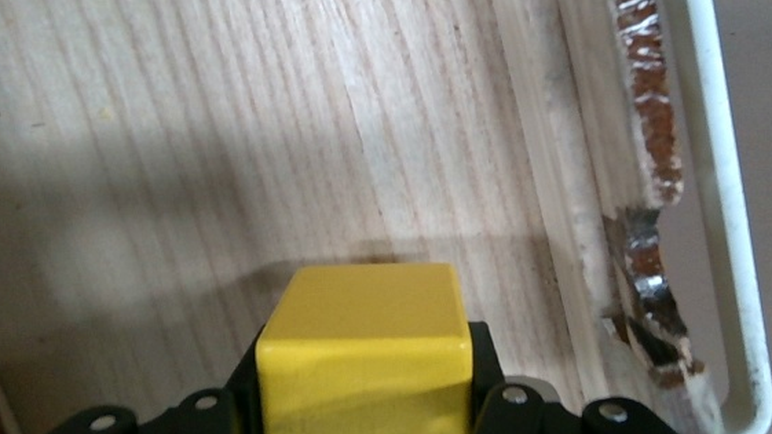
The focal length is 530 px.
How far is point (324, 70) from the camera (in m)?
0.169
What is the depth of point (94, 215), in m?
0.183
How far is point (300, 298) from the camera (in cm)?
14.0
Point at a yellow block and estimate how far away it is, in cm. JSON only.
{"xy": [365, 352], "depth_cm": 11.8}
